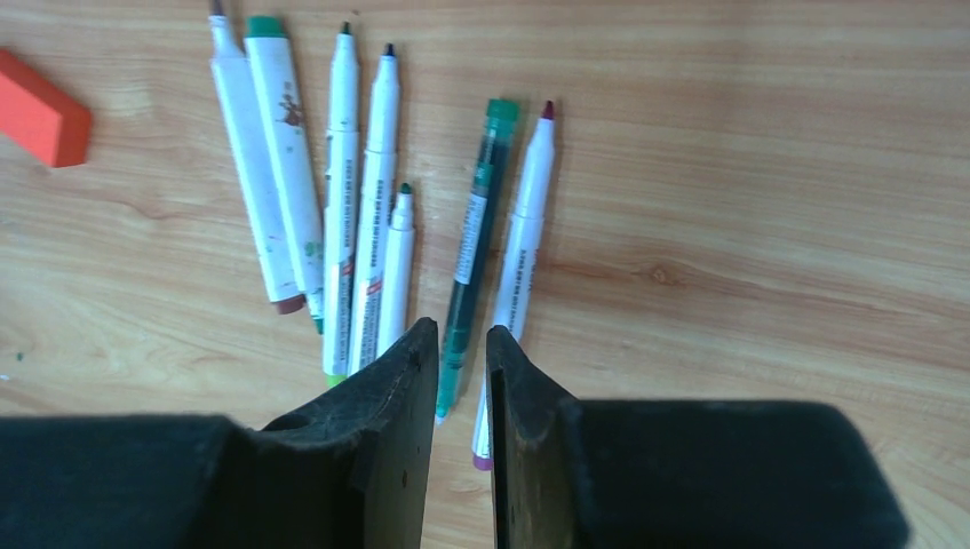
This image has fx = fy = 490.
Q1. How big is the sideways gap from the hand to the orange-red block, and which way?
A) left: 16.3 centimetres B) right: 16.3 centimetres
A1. A

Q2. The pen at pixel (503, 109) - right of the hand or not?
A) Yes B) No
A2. A

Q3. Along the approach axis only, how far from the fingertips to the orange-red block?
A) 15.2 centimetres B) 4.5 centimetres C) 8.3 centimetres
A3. C

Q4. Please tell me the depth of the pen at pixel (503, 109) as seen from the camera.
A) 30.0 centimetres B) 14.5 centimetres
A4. B

